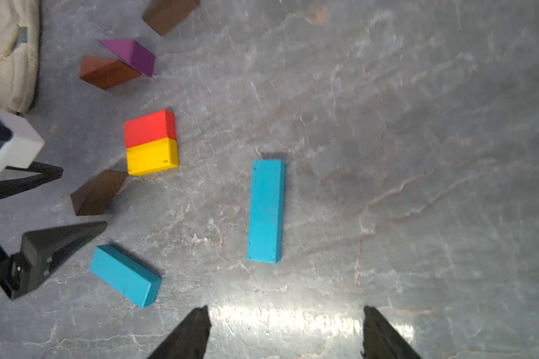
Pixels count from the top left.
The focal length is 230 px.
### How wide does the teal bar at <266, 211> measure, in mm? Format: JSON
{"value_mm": 32}

